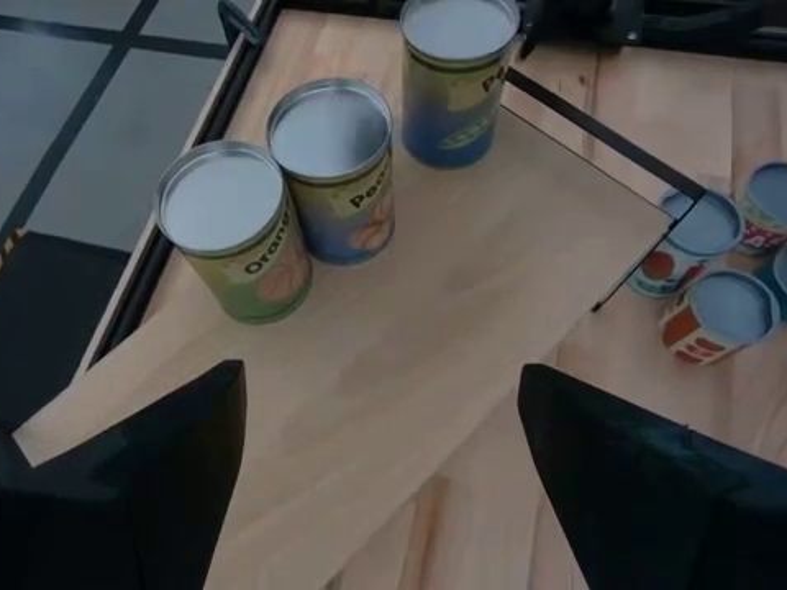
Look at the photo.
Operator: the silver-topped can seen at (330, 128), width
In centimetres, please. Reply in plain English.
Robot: For the silver-topped can seen at (330, 128), the width is 5.6 cm.
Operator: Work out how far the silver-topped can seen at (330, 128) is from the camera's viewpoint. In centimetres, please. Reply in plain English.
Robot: Relative to the camera, the silver-topped can seen at (330, 128) sits at a depth of 28.0 cm.
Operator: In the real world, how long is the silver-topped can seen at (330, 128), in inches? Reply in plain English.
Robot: The physical length of the silver-topped can seen at (330, 128) comes to roughly 4.3 in.
